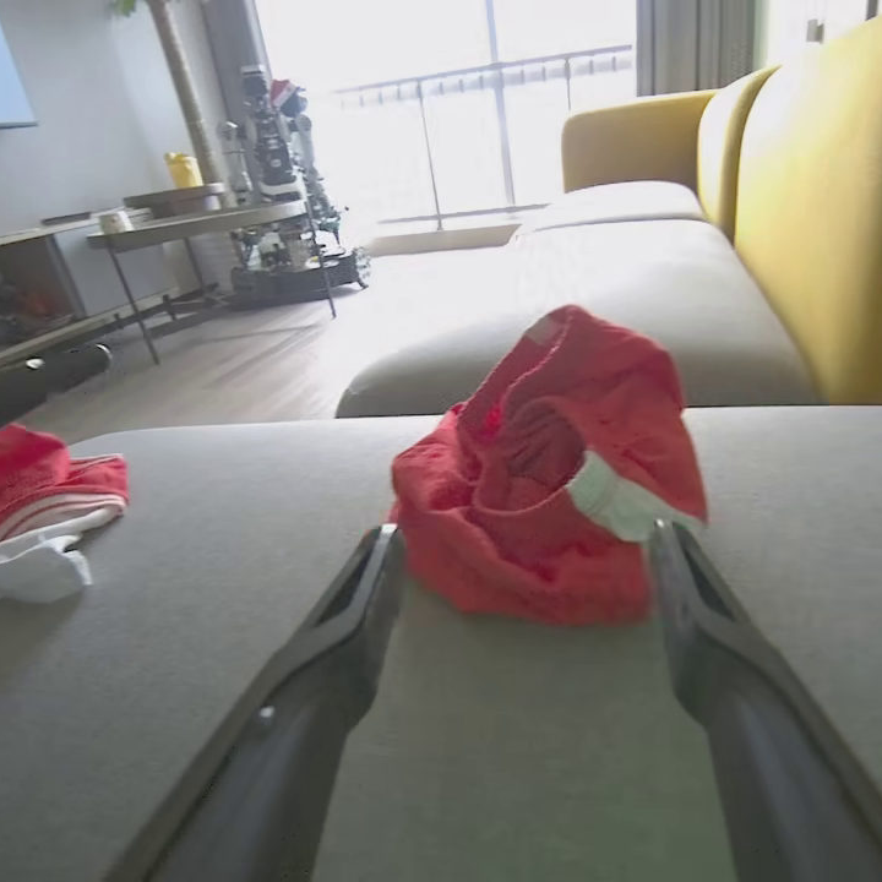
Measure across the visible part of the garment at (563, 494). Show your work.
True span ≈ 14.4 cm
Endpoints: (452, 602), (679, 383)
Span in pixels = √((679 - 452)² + (602 - 383)²) = 315 px
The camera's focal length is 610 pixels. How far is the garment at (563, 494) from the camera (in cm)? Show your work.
Depth = focal length · true span / span in pixels = 610 · 14.4 / 315 = 27.9 cm
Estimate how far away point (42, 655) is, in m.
0.29
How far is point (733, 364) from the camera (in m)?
0.64
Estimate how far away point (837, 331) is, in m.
0.59
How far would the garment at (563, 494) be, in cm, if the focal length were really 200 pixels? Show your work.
Depth = focal length · true span / span in pixels = 200 · 14.4 / 315 = 9.1 cm
